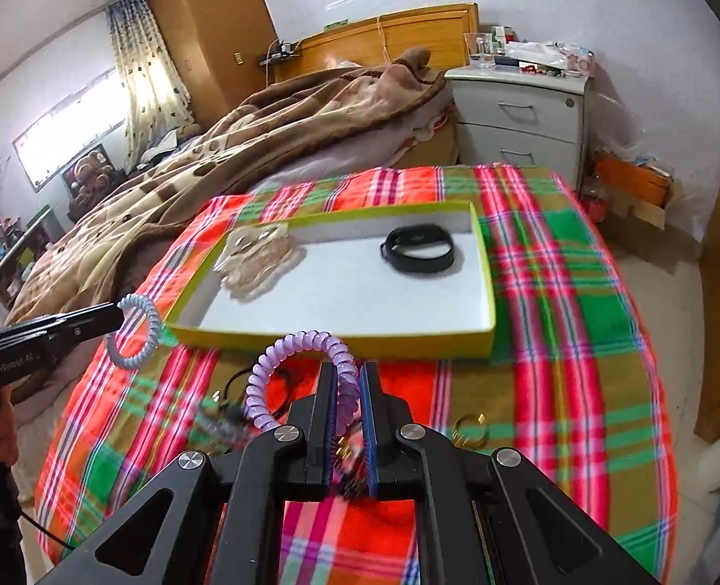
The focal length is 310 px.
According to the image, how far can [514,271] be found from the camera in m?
0.24

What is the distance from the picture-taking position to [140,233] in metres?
0.49

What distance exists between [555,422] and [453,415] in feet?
0.22

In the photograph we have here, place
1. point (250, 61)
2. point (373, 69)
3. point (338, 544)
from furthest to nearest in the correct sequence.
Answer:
1. point (250, 61)
2. point (373, 69)
3. point (338, 544)

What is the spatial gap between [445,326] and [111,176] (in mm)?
2387

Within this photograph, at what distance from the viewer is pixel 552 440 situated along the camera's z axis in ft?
0.48

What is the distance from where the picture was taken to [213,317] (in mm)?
288

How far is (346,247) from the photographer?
0.32 metres

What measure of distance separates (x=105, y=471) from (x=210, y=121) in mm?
2429

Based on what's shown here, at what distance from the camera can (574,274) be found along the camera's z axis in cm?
22.3

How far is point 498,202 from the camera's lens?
315mm

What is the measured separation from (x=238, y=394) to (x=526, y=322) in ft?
0.74

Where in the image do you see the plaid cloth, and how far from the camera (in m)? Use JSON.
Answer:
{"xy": [549, 360], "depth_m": 0.183}

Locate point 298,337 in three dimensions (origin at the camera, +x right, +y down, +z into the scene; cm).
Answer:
(-2.8, 2.0, 13.9)

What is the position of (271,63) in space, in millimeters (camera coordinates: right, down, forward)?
(-573, -1538, 1599)

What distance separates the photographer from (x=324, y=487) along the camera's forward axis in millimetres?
63

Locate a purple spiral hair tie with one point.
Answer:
(285, 351)

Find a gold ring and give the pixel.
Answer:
[469,430]

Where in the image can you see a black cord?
[228, 383]

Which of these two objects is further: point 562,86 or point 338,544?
point 562,86

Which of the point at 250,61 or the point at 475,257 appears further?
the point at 250,61
